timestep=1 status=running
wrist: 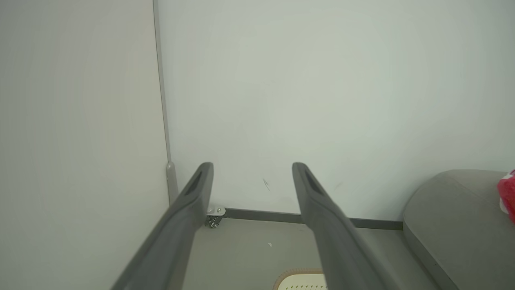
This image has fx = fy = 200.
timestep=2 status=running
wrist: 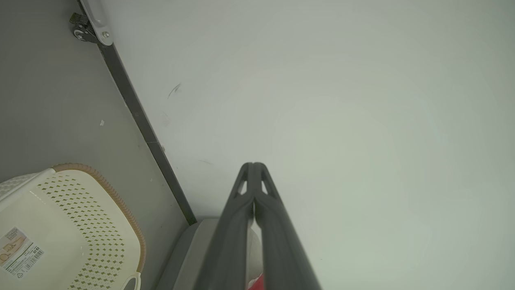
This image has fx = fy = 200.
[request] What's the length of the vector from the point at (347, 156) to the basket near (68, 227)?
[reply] approx. 28.0 inches
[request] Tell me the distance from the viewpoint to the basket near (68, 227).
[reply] approx. 15.4 inches
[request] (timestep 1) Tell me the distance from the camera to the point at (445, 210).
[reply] approx. 21.6 inches
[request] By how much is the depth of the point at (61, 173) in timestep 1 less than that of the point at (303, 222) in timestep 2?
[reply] 20.5 inches
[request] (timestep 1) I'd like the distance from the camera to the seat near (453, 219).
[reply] approx. 20.5 inches
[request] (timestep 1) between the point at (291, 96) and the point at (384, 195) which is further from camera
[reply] the point at (384, 195)
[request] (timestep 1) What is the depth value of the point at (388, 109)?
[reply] approx. 23.2 inches
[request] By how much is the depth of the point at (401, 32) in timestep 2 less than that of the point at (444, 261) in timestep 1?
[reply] 4.0 inches
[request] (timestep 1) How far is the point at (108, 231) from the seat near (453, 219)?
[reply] approx. 33.2 inches
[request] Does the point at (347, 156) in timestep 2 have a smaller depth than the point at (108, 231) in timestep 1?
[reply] no
